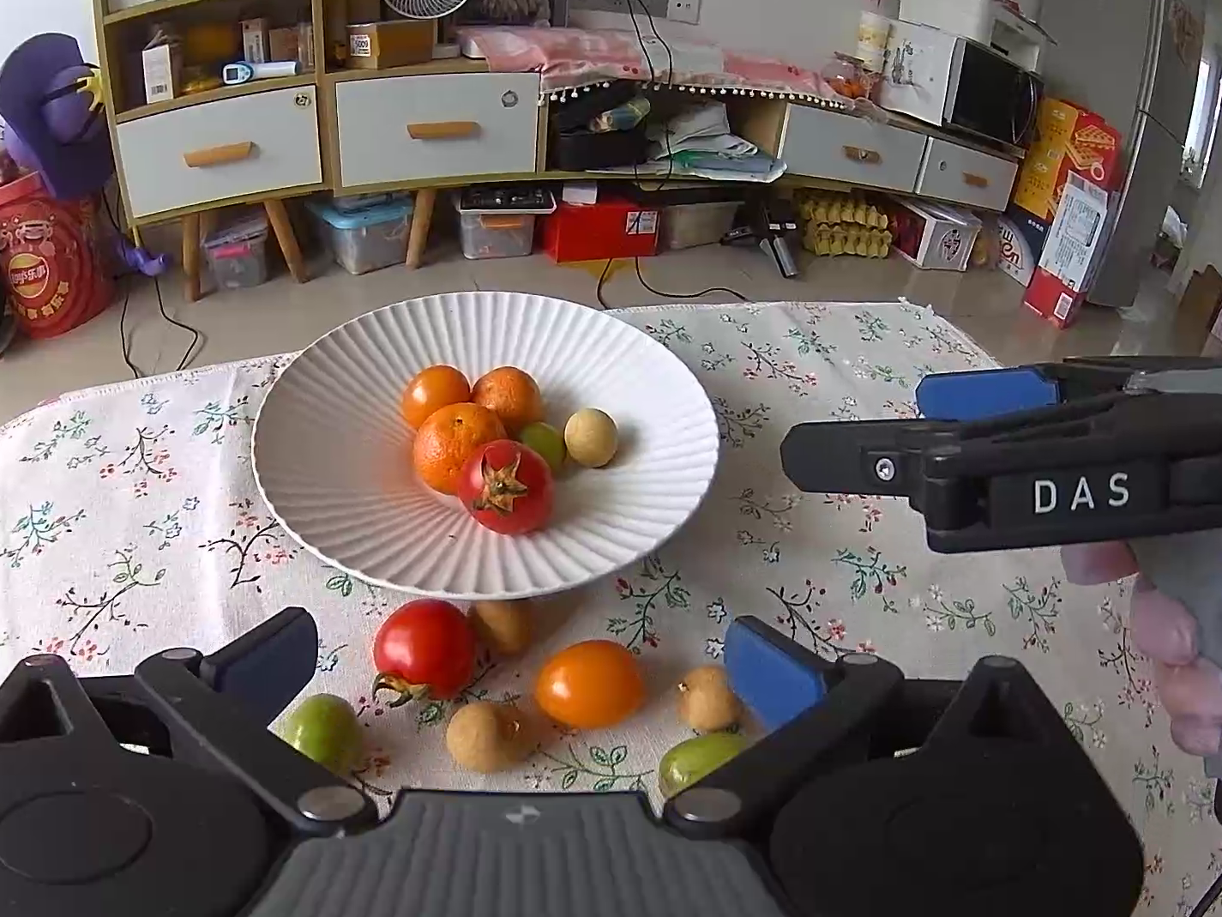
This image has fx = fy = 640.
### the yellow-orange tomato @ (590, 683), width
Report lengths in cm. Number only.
3.7

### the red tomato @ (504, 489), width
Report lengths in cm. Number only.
3.7

